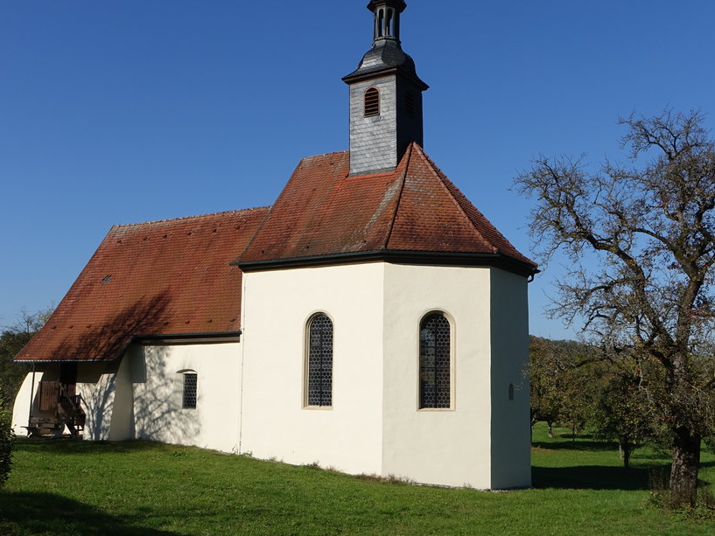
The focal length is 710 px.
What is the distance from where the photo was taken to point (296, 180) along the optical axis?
22520 millimetres

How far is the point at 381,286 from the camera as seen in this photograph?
58.2 feet

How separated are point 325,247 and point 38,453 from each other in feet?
29.0

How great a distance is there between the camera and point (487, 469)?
17.1 meters

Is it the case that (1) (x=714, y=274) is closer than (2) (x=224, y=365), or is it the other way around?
(1) (x=714, y=274)

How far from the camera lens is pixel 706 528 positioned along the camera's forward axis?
13.4 m

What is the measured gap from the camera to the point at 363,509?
12.9 metres

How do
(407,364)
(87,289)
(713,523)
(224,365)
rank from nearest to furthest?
(713,523)
(407,364)
(224,365)
(87,289)

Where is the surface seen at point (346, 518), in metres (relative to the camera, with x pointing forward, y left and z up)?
(11.95, 0.19, -4.23)

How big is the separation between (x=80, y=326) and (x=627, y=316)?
1778cm

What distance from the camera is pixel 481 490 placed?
16868 mm

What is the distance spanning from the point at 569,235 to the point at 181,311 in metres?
12.2

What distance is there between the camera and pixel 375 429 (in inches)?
678

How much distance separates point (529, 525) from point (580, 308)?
4964 millimetres

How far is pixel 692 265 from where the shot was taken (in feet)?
49.4

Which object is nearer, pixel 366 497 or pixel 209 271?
pixel 366 497

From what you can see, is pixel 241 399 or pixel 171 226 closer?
pixel 241 399

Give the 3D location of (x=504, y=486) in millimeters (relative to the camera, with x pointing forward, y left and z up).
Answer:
(17583, -3672, -5457)

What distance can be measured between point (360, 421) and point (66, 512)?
8.41 meters

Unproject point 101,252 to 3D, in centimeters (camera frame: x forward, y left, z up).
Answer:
(2712, 964, 59)

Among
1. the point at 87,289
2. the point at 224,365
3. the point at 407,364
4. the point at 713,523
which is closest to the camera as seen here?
the point at 713,523

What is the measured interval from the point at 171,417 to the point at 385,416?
772 cm

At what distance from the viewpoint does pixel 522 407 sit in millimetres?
18889
